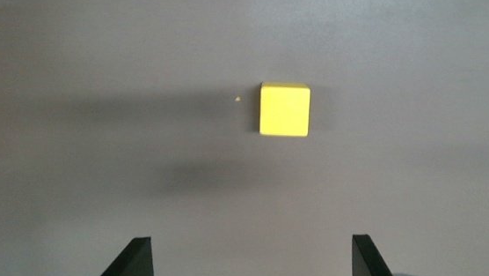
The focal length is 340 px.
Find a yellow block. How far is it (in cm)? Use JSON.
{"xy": [285, 100], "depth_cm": 33.5}
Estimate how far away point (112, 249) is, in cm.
43.0
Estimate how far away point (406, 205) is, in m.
0.411
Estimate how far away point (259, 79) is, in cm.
38.1
